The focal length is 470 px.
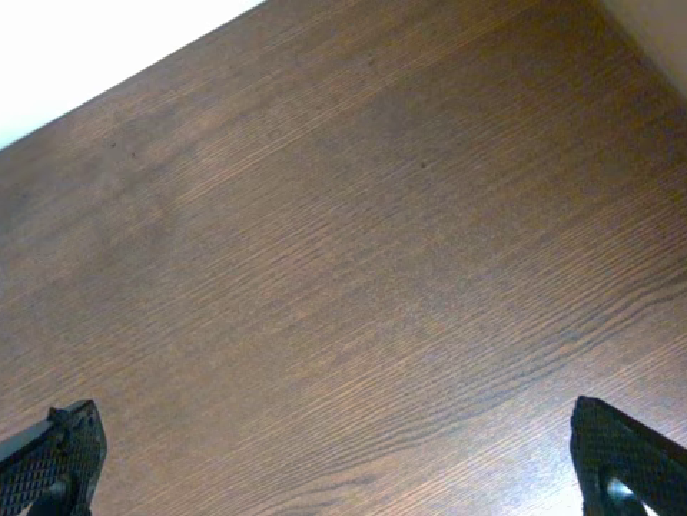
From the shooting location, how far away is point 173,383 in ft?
1.23

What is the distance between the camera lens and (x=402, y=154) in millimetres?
406

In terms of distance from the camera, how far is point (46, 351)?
389 mm

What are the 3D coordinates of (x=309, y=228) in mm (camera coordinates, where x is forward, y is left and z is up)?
(397, 29, 25)

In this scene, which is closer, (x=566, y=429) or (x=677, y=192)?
(x=566, y=429)

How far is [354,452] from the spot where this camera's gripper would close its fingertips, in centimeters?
28.4

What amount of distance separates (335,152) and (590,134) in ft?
0.71

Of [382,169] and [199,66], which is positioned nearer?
[382,169]

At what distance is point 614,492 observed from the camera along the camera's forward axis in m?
0.08

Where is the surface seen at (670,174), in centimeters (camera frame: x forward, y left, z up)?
(38.6, -26.7, 6.8)

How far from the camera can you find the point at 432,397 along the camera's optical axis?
36.0 cm

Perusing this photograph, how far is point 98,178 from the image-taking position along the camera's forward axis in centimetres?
42.2

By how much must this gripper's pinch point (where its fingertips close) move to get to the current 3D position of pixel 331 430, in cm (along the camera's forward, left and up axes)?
(26.5, 0.6, -9.9)

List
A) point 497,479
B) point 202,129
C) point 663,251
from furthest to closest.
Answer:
point 202,129
point 663,251
point 497,479

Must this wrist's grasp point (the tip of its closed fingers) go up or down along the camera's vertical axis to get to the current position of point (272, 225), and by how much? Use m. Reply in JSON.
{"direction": "up", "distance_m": 0.062}

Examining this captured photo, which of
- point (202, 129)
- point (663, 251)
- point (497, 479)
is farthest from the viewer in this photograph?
point (202, 129)

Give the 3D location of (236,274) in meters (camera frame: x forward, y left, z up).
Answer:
(0.393, 0.091, -0.014)

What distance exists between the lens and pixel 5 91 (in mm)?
382

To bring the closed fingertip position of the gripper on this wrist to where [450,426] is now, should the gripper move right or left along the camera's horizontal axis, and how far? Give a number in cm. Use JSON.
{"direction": "right", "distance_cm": 8.4}

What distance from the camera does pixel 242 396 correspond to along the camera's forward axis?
370 millimetres

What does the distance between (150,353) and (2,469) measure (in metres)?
0.34

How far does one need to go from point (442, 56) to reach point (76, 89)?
341mm

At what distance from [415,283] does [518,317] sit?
84 millimetres

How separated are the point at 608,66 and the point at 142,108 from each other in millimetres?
426

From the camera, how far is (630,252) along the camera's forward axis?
374 millimetres

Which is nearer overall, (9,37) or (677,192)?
(9,37)

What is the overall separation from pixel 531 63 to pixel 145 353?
1.378 ft
